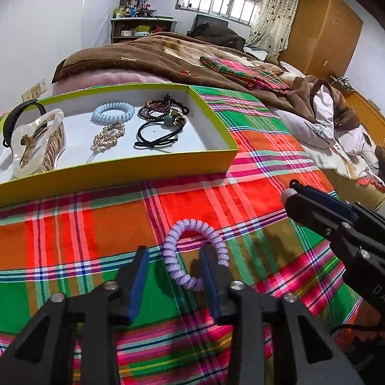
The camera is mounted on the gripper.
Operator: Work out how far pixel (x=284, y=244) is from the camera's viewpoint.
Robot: It's 155 millimetres away.
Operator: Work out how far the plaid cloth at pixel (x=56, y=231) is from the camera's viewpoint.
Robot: It's 109 millimetres away.
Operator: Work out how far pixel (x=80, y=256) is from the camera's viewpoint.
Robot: It's 106 millimetres away.
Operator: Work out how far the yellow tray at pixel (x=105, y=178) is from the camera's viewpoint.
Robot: It's 132 millimetres away.
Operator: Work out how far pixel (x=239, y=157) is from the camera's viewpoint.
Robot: It's 210 millimetres away.
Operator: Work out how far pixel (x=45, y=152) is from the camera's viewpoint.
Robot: It's 111 millimetres away.
